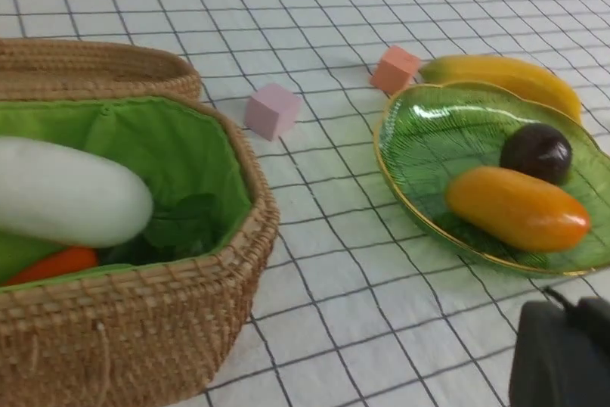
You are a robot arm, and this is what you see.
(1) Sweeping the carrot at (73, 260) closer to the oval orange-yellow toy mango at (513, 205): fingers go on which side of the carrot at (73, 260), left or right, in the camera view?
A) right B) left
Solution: B)
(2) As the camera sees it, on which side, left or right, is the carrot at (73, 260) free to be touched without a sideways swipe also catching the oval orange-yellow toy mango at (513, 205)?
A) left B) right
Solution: A)
